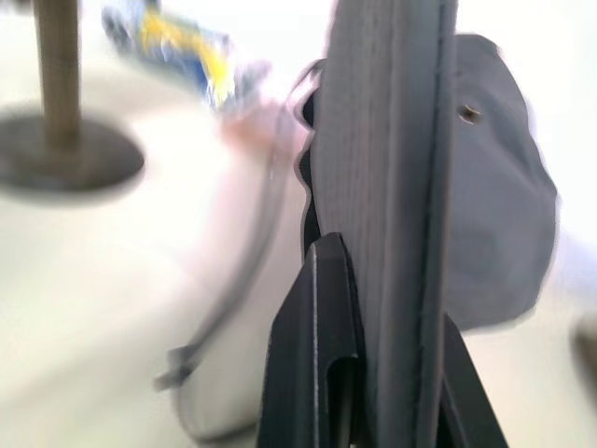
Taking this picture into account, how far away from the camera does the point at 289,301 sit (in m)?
0.07

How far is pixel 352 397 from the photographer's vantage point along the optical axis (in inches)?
2.36

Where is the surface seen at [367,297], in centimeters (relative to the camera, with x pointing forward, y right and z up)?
(6.3, 1.3, -1.3)

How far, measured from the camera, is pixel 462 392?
6.1 cm

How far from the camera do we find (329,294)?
6.7cm

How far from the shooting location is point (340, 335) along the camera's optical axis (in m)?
0.06

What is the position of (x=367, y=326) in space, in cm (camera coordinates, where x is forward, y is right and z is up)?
(6.2, 1.2, -1.7)

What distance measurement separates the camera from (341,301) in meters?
0.07

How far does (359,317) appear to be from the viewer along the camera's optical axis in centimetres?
6.4

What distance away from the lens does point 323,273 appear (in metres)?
0.07

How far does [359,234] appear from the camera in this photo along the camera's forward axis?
2.76 inches
